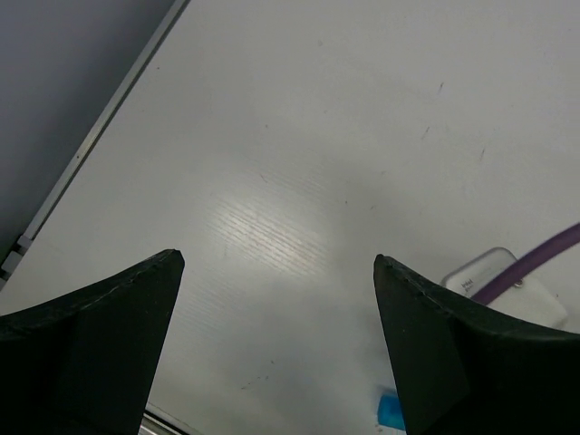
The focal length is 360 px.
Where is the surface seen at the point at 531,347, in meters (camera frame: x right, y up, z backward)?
(0.036, -0.019, -0.052)

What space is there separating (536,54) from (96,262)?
52.9 centimetres

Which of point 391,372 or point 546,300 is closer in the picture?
point 546,300

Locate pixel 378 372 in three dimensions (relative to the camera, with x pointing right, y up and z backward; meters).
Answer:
(0.085, -0.147, -0.342)

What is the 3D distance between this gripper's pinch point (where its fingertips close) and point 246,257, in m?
0.213

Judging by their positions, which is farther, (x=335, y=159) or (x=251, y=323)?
(x=335, y=159)

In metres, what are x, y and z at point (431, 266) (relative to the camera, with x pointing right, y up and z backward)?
(0.143, -0.046, -0.358)

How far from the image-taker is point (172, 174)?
1.219 ft

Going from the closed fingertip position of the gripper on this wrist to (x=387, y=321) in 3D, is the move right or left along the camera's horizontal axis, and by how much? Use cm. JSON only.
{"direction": "right", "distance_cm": 4.1}

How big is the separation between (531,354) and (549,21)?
50.9 centimetres

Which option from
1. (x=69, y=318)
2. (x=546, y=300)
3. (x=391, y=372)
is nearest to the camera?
(x=69, y=318)

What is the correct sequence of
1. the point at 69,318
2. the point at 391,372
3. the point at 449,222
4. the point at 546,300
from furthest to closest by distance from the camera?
the point at 449,222
the point at 391,372
the point at 546,300
the point at 69,318

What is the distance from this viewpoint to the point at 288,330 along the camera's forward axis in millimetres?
347

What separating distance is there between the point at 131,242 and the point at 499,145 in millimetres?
401

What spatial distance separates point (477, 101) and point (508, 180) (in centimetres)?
9.3

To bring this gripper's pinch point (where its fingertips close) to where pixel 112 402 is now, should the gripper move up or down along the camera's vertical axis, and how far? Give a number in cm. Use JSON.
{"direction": "down", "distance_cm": 3.3}

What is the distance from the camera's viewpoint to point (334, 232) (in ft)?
1.191

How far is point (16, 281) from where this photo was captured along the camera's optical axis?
354mm

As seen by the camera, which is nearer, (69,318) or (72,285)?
(69,318)

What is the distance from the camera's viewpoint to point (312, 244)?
0.361 meters

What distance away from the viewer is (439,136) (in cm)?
38.1

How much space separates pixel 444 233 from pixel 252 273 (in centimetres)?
20.0

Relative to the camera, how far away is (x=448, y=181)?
37.3 cm

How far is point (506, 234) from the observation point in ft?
1.197

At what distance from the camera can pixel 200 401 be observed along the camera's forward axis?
336 mm

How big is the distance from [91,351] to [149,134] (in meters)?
0.335

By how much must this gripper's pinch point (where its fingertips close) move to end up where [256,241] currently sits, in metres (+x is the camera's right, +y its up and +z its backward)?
(-0.027, -0.004, -0.211)
